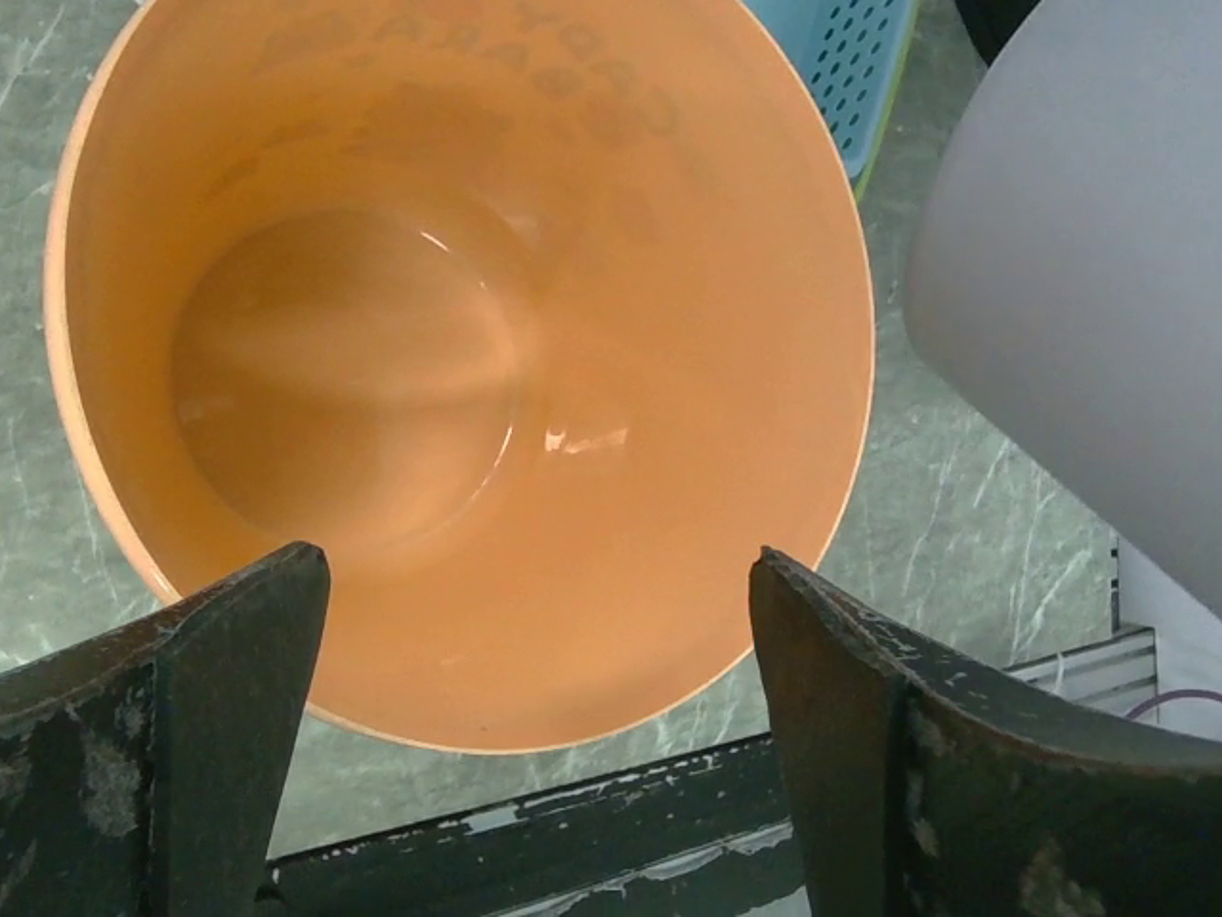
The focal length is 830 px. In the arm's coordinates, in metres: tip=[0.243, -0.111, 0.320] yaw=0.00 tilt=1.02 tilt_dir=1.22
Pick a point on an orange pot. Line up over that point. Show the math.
Orange pot: at (461, 316)
Where the gripper would land: (301, 521)
Offset right in the image: about 0.064 m
Offset up in the image: about 0.091 m
Image right, in the arm's axes = (cos(yaw), sin(yaw)) = (cos(0.00), sin(0.00)) = (1.000, 0.000)
Image up, in the arm's axes = (-sin(yaw), cos(yaw)) = (0.000, 1.000)
Move = offset right * image right + offset up * image up = 0.064 * (1.000, 0.000) + 0.091 * (0.000, 1.000) = (0.064, 0.091) m
Target = tip + move = (0.243, -0.111) + (0.064, 0.091) = (0.307, -0.020) m
Distance to move = sqrt(0.064^2 + 0.091^2) = 0.111 m
Lined up before the move (within 0.02 m)? 0.111 >= 0.02, so no
